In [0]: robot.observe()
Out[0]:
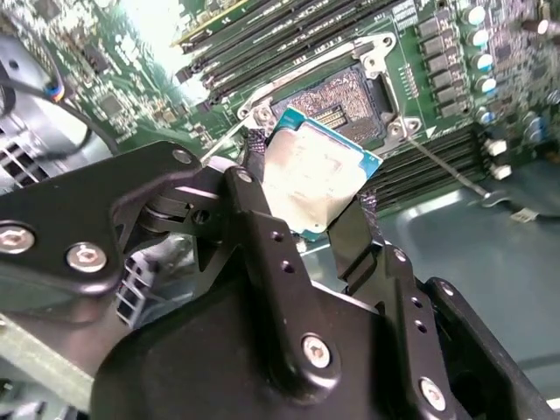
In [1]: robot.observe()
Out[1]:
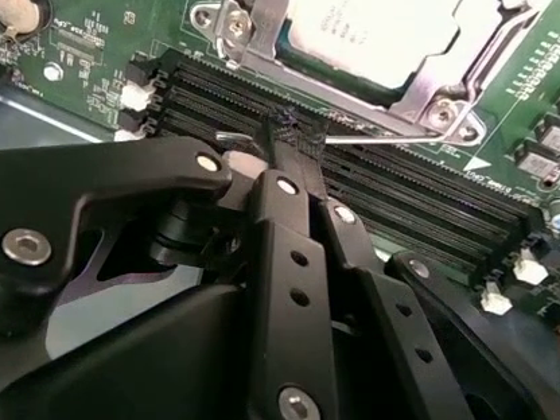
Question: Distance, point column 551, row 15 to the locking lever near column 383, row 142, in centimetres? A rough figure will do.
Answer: 6

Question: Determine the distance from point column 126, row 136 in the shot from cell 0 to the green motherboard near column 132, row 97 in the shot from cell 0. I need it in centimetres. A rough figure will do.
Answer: 3

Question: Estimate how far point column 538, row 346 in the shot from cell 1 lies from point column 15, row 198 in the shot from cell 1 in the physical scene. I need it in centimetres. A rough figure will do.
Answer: 20

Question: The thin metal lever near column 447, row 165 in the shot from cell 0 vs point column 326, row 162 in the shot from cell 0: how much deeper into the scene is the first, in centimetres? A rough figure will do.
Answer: 10

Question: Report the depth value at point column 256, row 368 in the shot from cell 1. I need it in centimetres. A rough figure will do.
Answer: 7

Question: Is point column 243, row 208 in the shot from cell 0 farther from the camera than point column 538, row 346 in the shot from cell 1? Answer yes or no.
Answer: no

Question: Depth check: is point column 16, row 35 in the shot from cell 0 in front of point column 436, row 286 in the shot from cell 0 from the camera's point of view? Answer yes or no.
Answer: no

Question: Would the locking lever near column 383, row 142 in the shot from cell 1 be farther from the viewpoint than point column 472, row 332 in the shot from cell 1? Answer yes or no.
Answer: yes

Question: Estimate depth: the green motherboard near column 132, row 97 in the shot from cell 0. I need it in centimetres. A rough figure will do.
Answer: 22

